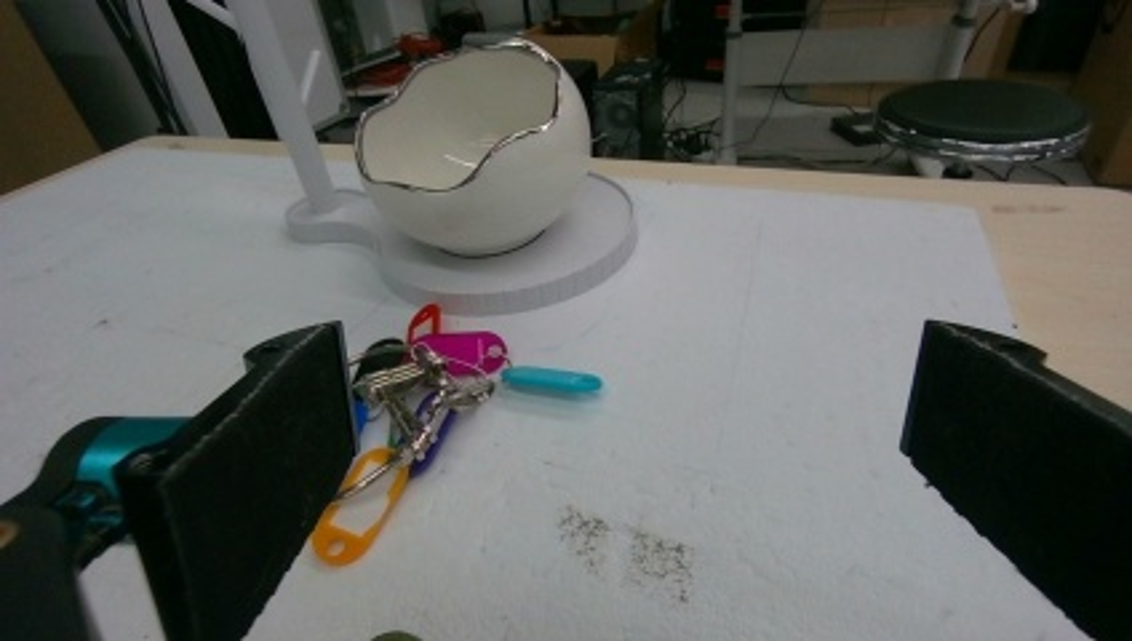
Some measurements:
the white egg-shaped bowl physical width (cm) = 12.3
